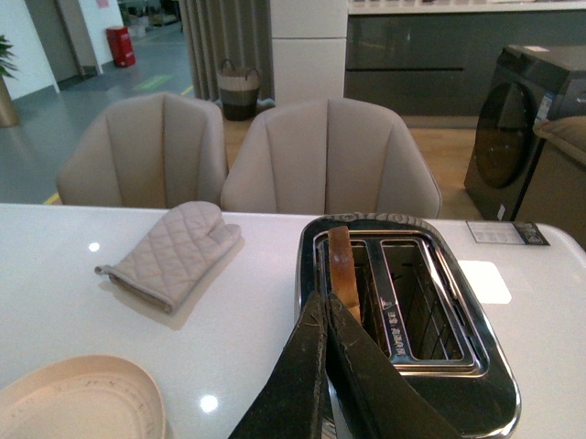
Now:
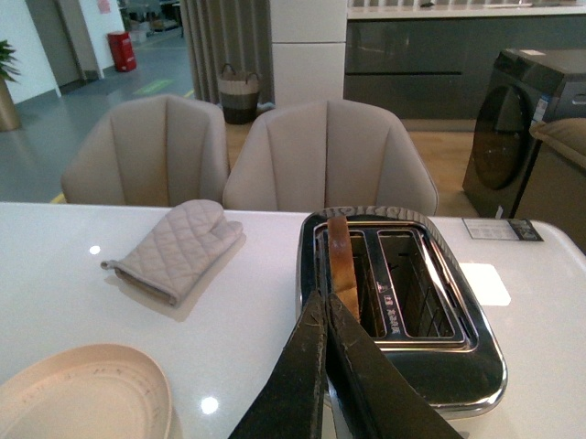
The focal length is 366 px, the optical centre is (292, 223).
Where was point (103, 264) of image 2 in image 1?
[97, 269]
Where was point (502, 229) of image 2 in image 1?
[507, 232]
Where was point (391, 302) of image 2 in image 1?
[395, 320]
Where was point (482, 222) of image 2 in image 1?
[487, 225]
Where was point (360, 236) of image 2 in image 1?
[362, 246]
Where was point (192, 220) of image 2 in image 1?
[189, 223]
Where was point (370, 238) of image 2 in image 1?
[373, 248]
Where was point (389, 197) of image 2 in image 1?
[391, 197]
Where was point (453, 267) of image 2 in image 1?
[461, 281]
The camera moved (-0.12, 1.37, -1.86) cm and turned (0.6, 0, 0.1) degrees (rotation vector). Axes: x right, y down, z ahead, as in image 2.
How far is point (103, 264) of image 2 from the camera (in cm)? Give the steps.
Same point in image 1: (97, 269)
Lens distortion: small
Without the rotation = (97, 269) rotated by (-0.6, 0, -0.1) degrees = (97, 273)
Shift in y = 273 - 264 = 9 px, too small to triangulate
Depth ≈ 62.0 cm
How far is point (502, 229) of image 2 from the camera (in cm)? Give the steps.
Same point in image 1: (507, 232)
Lens distortion: small
Without the rotation = (507, 232) rotated by (-0.6, 0, -0.1) degrees = (507, 235)
Shift in y = 235 - 229 = 6 px, too small to triangulate
Depth ≈ 73.1 cm
